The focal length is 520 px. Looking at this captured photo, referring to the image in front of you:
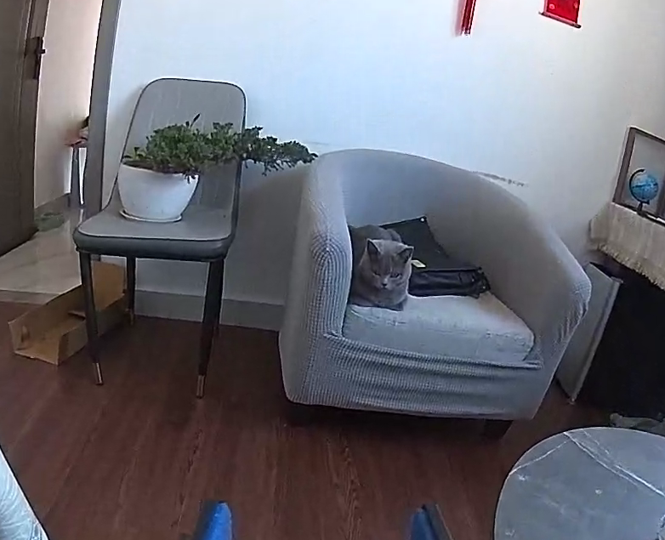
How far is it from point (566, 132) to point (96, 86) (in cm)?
157.7

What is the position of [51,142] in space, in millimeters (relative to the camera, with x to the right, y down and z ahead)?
(-1528, -782, 2561)

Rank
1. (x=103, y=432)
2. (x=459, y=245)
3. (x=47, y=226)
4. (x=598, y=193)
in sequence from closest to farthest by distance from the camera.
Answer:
(x=103, y=432) < (x=459, y=245) < (x=598, y=193) < (x=47, y=226)

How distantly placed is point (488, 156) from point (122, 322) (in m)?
1.36

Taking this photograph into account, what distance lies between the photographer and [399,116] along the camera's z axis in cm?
164.0

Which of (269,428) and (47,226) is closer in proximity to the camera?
(269,428)

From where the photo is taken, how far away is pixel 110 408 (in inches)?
48.60

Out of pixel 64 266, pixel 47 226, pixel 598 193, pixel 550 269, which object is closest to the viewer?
pixel 550 269

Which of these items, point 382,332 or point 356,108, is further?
point 356,108

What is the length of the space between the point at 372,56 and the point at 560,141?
2.294 feet

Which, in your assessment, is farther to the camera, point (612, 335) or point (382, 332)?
point (612, 335)

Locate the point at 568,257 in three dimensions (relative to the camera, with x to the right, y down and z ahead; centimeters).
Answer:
(59.6, -5.4, 123.9)

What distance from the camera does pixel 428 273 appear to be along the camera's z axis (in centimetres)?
133.2

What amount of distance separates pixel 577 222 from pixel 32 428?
1.86 metres

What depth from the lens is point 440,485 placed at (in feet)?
3.81

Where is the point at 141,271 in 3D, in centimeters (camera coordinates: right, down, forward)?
(-65.4, -1.2, 172.6)

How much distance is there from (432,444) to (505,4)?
1.42 metres

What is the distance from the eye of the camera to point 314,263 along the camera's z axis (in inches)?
42.99

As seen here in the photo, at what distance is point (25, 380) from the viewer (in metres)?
1.28

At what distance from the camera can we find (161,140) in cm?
123.0

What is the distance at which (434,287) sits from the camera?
1.33m

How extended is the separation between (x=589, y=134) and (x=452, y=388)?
1.10 metres

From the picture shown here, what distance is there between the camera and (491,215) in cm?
148.4
